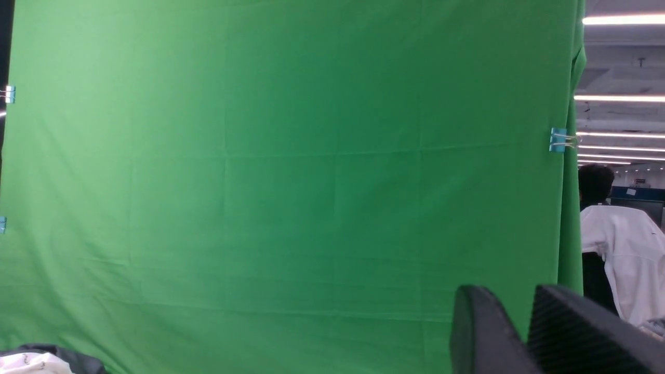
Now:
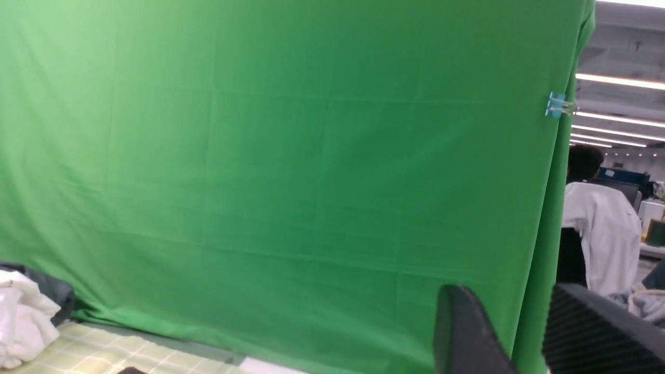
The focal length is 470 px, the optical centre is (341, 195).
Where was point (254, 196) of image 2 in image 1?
[272, 255]
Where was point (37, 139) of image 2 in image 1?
[62, 220]
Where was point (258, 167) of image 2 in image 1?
[274, 226]
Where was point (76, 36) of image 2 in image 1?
[94, 119]
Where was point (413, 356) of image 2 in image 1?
out of view
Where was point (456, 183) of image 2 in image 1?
[470, 225]
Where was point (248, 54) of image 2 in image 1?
[256, 120]
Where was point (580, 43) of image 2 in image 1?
[574, 77]
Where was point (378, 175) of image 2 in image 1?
[392, 224]
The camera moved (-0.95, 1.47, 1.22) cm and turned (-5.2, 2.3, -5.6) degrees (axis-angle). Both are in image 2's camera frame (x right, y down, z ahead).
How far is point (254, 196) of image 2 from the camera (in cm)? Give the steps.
Same point in image 1: (272, 255)
Lens distortion: small
Without the rotation = (272, 255) rotated by (5.2, -2.3, 5.6) degrees = (250, 204)
Shift in y = 204 - 196 = 8 px, too small to triangulate
Depth by eye ~ 76.5 cm
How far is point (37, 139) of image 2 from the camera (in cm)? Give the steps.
Same point in image 1: (62, 220)
Lens distortion: small
Without the rotation = (62, 220) rotated by (5.2, -2.3, 5.6) degrees = (36, 148)
Shift in y = 148 - 139 = 9 px, too small to triangulate
Depth by eye ~ 86.0 cm
